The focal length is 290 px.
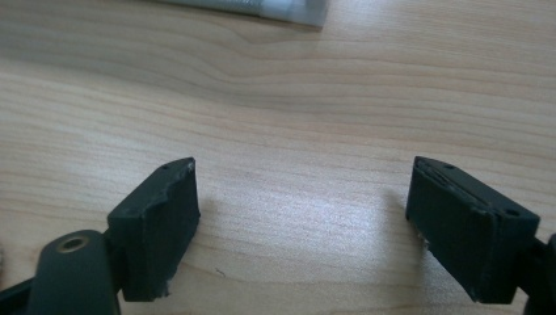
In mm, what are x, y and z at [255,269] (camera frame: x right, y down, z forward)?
(-8, 38, 96)

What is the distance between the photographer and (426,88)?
13.5 cm

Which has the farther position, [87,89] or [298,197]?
[87,89]

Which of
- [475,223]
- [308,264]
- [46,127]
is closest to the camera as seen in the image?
[475,223]

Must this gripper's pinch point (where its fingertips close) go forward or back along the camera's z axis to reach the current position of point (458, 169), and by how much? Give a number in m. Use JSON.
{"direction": "back", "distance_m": 0.032}

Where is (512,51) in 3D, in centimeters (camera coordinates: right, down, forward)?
(12.1, -5.4, 14.6)

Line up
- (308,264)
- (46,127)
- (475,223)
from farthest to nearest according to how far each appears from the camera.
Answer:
(46,127) > (308,264) > (475,223)

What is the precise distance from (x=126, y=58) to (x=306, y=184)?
0.113 meters

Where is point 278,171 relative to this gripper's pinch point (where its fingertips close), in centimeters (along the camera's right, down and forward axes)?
(-0.8, -0.1, 0.2)

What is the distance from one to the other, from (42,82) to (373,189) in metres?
0.162

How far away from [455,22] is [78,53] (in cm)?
20.5

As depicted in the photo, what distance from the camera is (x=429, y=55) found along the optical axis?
0.145m

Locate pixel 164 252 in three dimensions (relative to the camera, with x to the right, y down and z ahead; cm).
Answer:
(-2.7, 2.3, 6.9)

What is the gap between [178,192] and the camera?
0.076 m

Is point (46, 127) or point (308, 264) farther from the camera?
point (46, 127)

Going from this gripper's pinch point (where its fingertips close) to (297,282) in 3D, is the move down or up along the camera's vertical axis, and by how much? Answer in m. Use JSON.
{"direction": "down", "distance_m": 0.035}

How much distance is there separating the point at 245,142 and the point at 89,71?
91mm

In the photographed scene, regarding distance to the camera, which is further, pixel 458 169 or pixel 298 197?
pixel 298 197

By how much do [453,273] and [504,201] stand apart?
0.022 m

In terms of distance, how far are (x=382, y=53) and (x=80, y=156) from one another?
149 mm

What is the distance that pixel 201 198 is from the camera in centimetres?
10.9

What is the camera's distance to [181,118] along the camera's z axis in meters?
0.127

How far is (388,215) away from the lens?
105mm

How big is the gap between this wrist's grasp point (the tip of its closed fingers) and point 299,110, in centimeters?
3.2

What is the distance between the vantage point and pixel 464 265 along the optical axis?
0.069 meters

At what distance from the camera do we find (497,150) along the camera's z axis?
11.8 cm

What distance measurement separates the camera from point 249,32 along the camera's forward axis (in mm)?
154
